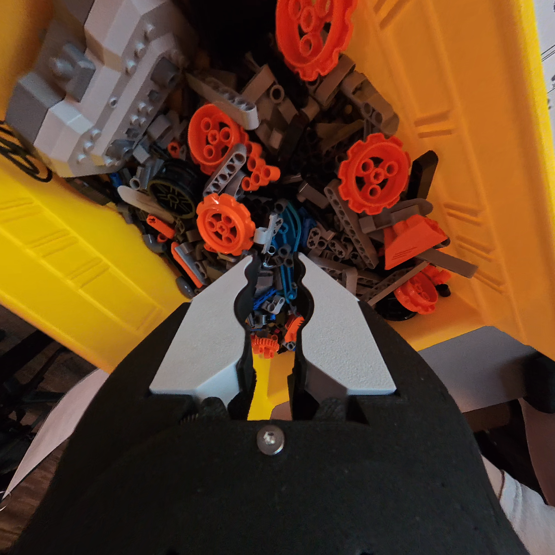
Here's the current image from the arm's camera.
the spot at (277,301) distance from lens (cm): 18
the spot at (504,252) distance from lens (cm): 11
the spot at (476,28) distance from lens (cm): 7
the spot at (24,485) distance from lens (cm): 215
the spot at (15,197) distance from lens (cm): 13
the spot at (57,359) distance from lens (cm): 129
